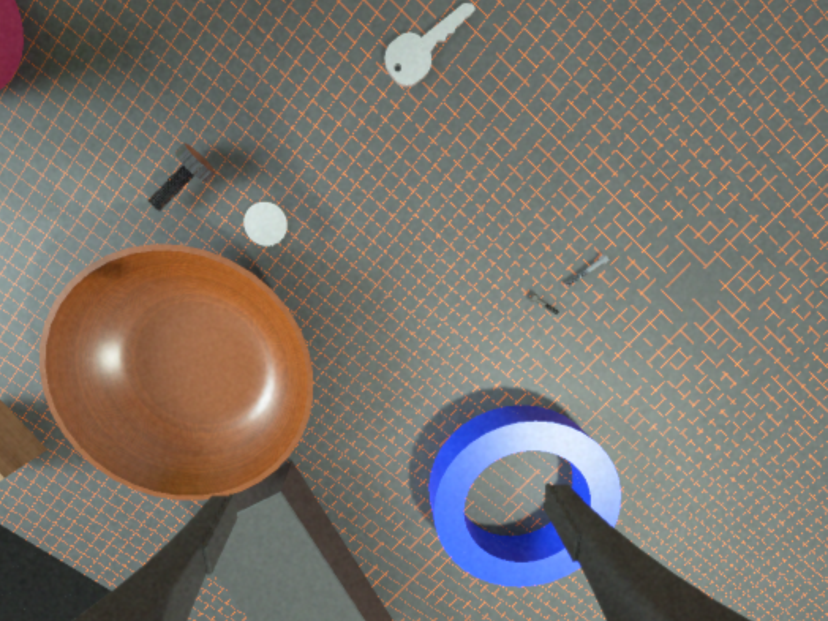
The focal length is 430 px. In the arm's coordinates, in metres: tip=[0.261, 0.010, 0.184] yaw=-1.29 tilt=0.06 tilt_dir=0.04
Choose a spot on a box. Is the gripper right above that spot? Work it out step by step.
Box: pixel (304, 587)
Spot straight below the gripper: (383, 371)
Gap right in the picture ≈ -0.051 m
Gap up in the picture ≈ -0.120 m
Picture right, in the arm's axes = (cos(yaw), sin(yaw)) = (cos(-1.29), sin(-1.29)) = (0.277, -0.961)
Picture up, in the arm's axes = (-sin(yaw), cos(yaw)) = (0.961, 0.277)
Move = gap right × picture right + gap up × picture up = -0.051 × (0.277, -0.961) + (-0.120) × (0.961, 0.277) = (-0.129, 0.016) m
Target = tip + move = (0.261, 0.010) + (-0.129, 0.016) = (0.132, 0.026) m
Distance to move = √((-0.129)² + 0.016²) = 0.130 m
Lined up (within 0.02 m)? 0.130 ≥ 0.02, so no
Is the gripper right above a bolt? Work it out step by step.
Bolt: pixel (544, 304)
Spot straight below the gripper: (383, 371)
Gap right in the picture ≈ 0.094 m
Gap up in the picture ≈ 0.037 m
Picture right, in the arm's axes = (cos(yaw), sin(yaw)) = (cos(-1.29), sin(-1.29)) = (0.277, -0.961)
Picture up, in the arm's axes = (-sin(yaw), cos(yaw)) = (0.961, 0.277)
Move = gap right × picture right + gap up × picture up = 0.094 × (0.277, -0.961) + 0.037 × (0.961, 0.277) = (0.062, -0.080) m
Target = tip + move = (0.261, 0.010) + (0.062, -0.080) = (0.323, -0.070) m
Distance to move = √(0.062² + (-0.080)²) = 0.101 m
Lined up (within 0.02 m)? 0.101 ≥ 0.02, so no
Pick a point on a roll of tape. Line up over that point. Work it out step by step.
Roll of tape: pixel (492, 443)
Spot straight below the gripper: (383, 371)
Gap right in the picture ≈ 0.061 m
Gap up in the picture ≈ -0.038 m
Picture right, in the arm's axes = (cos(yaw), sin(yaw)) = (cos(-1.29), sin(-1.29)) = (0.277, -0.961)
Picture up, in the arm's axes = (-sin(yaw), cos(yaw)) = (0.961, 0.277)
Move = gap right × picture right + gap up × picture up = 0.061 × (0.277, -0.961) + (-0.038) × (0.961, 0.277) = (-0.020, -0.069) m
Target = tip + move = (0.261, 0.010) + (-0.020, -0.069) = (0.241, -0.059) m
Distance to move = √((-0.020)² + (-0.069)²) = 0.072 m
Lined up before the move (within 0.02 m)? 0.072 ≥ 0.02, so no
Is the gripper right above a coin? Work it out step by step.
Coin: pixel (266, 223)
Spot straight below the gripper: (383, 371)
Gap right in the picture ≈ -0.061 m
Gap up in the picture ≈ 0.087 m
Picture right, in the arm's axes = (cos(yaw), sin(yaw)) = (cos(-1.29), sin(-1.29)) = (0.277, -0.961)
Picture up, in the arm's axes = (-sin(yaw), cos(yaw)) = (0.961, 0.277)
Move = gap right × picture right + gap up × picture up = -0.061 × (0.277, -0.961) + 0.087 × (0.961, 0.277) = (0.067, 0.083) m
Target = tip + move = (0.261, 0.010) + (0.067, 0.083) = (0.328, 0.093) m
Distance to move = √(0.067² + 0.083²) = 0.107 m
Lined up (within 0.02 m)? 0.107 ≥ 0.02, so no
